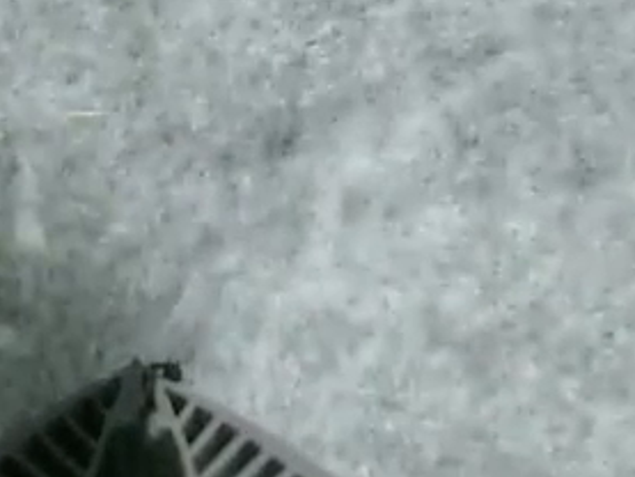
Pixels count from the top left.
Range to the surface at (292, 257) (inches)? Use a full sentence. The depth of the surface at (292, 257) is 5 inches.
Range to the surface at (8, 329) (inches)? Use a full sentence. The depth of the surface at (8, 329) is 5 inches.
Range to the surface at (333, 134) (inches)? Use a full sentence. The depth of the surface at (333, 134) is 5 inches.
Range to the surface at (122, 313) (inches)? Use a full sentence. The depth of the surface at (122, 313) is 5 inches.
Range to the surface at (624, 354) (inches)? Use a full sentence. The depth of the surface at (624, 354) is 5 inches.
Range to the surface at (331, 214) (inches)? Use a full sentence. The depth of the surface at (331, 214) is 5 inches.
